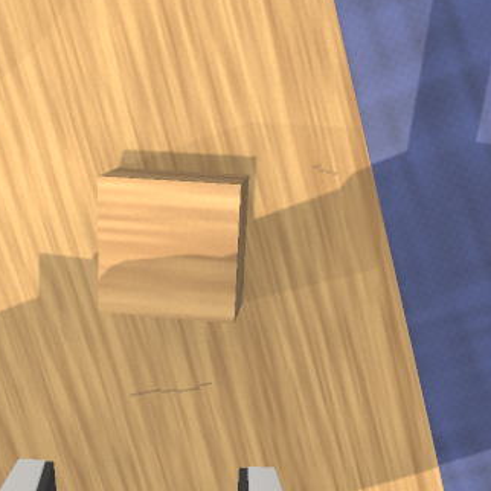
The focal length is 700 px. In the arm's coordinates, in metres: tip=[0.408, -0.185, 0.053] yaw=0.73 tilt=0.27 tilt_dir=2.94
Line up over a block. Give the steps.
Block: pixel (171, 243)
Spot straight below the gripper: (204, 361)
Offset right in the picture ≈ -0.007 m
Offset up in the picture ≈ 0.037 m
Picture right, in the arm's axes = (cos(yaw), sin(yaw)) = (cos(0.73), sin(0.73)) = (0.745, 0.667)
Picture up, in the arm's axes = (-sin(yaw), cos(yaw)) = (-0.667, 0.745)
Move = offset right × picture right + offset up × picture up = -0.007 × (0.745, 0.667) + 0.037 × (-0.667, 0.745) = (-0.030, 0.023) m
Goal = tip + move = (0.408, -0.185) + (-0.030, 0.023) = (0.378, -0.162) m
Distance to move = √((-0.030)² + 0.023²) = 0.038 m
Lined up before the move (within 0.02 m)? 0.038 ≥ 0.02, so no
